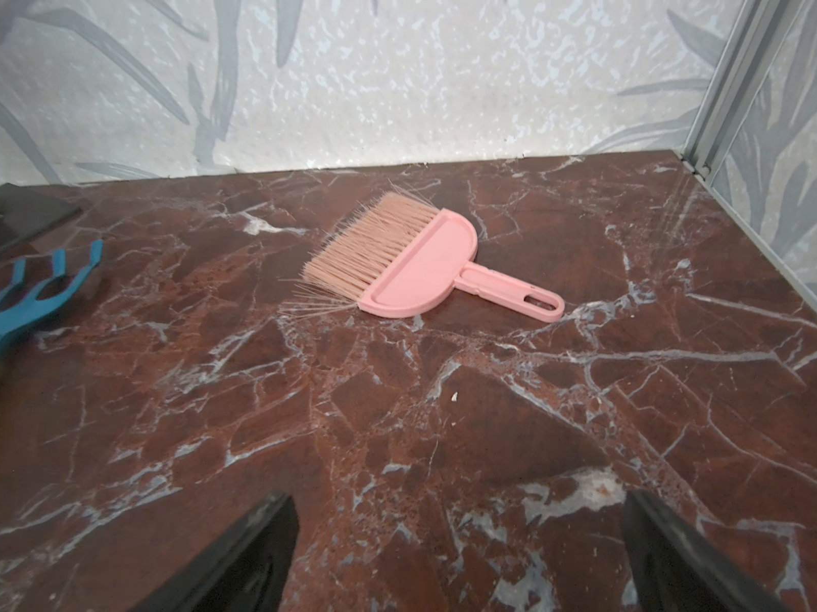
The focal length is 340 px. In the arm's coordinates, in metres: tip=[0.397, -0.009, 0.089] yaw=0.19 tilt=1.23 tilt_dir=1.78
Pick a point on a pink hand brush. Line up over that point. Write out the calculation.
Pink hand brush: at (394, 262)
Where the gripper would land: (468, 565)
Gap right in the image ≈ -0.055 m
Gap up in the image ≈ 0.183 m
Image right, in the arm's axes = (cos(yaw), sin(yaw)) = (cos(0.19), sin(0.19)) = (0.982, 0.189)
Image up, in the arm's axes = (-sin(yaw), cos(yaw)) = (-0.189, 0.982)
Move = gap right × image right + gap up × image up = -0.055 × (0.982, 0.189) + 0.183 × (-0.189, 0.982) = (-0.089, 0.169) m
New position = tip + move = (0.397, -0.009) + (-0.089, 0.169) = (0.308, 0.160) m
Distance to move = √((-0.089)² + 0.169²) = 0.191 m
Lined up already (within 0.02 m)? 0.191 ≥ 0.02, so no
